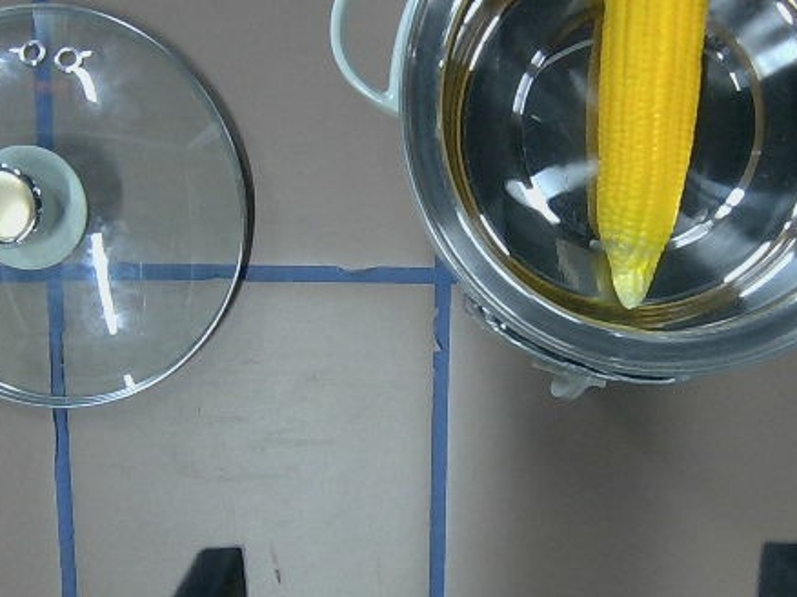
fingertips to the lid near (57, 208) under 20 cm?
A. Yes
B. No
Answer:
B.
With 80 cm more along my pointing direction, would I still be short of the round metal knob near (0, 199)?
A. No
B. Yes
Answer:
A.
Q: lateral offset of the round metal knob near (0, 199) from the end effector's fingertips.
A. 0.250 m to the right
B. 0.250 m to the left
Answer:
B.
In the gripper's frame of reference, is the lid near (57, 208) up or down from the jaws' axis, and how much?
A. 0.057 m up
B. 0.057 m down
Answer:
A.
